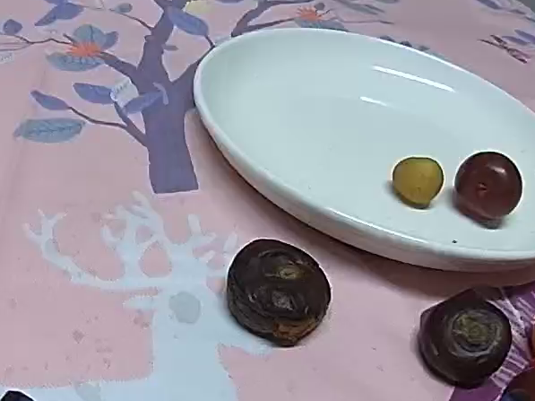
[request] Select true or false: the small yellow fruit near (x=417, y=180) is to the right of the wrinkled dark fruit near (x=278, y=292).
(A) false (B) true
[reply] (B)
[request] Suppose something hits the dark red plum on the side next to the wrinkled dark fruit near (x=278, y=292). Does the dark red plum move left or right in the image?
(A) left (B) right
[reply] (B)
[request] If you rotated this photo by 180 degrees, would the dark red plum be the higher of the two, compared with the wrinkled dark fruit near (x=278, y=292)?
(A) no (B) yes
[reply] (A)
